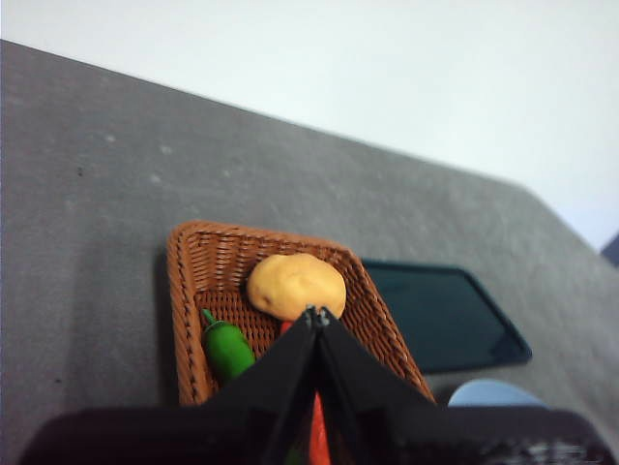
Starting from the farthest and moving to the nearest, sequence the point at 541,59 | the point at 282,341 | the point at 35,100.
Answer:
the point at 541,59, the point at 35,100, the point at 282,341

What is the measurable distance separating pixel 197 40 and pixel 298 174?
0.841 ft

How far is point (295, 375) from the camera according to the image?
0.090 metres

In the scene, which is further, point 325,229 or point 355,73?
point 355,73

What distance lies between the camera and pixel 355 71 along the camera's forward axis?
0.792 m

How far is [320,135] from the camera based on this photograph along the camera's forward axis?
32.84 inches

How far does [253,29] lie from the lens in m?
0.690

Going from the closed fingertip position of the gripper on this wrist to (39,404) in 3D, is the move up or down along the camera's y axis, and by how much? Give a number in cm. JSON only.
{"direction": "down", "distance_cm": 8.3}

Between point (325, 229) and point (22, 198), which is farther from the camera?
point (325, 229)

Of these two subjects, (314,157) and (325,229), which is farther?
(314,157)

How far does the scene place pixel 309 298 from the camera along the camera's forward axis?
0.376 meters

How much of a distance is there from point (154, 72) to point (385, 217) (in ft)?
1.394

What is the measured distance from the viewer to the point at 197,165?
57.1 cm

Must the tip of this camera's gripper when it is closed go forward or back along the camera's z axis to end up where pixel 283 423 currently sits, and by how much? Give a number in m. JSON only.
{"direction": "back", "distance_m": 0.055}

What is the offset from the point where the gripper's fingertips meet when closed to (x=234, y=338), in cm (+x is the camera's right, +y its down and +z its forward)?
(-6.2, 5.3, 19.9)

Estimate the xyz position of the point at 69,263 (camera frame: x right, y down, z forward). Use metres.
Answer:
(-0.207, 0.026, 0.370)

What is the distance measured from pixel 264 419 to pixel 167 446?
0.054 feet

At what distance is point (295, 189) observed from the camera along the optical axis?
0.634 metres

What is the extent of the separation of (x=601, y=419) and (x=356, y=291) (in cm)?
36.6

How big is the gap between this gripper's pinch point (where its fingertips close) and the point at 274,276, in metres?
0.247

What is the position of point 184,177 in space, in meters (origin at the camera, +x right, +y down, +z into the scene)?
(-0.161, -0.067, 0.535)

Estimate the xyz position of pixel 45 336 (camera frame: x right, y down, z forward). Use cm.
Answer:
(-19.4, 7.4, 31.6)

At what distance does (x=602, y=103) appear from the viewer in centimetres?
102.8

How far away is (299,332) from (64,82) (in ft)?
1.998

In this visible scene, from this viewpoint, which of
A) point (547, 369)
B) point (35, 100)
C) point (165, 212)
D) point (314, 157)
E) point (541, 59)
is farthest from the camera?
point (541, 59)

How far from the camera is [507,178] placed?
1.119m

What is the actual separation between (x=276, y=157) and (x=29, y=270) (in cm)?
40.1
